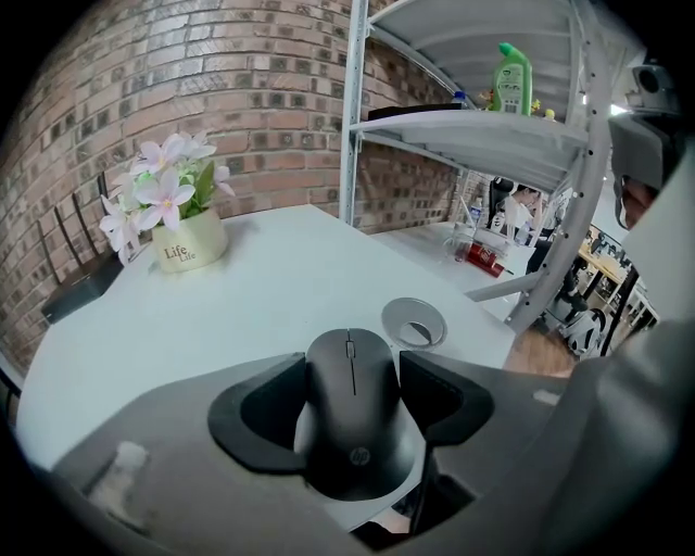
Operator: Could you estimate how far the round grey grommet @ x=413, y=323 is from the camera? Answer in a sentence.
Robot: From the lens, the round grey grommet @ x=413, y=323 is about 14.9 cm away.
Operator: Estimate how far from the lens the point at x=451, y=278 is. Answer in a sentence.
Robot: From the viewpoint of this photo, the point at x=451, y=278 is 47.1 cm away.
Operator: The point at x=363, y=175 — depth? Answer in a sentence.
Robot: The camera sees the point at x=363, y=175 at a depth of 58.8 cm.
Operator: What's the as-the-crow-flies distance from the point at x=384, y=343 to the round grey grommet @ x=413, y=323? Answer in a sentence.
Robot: The Euclidean distance from the point at x=384, y=343 to the round grey grommet @ x=413, y=323 measures 5.8 cm.
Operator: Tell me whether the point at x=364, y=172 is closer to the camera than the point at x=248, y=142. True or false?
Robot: false
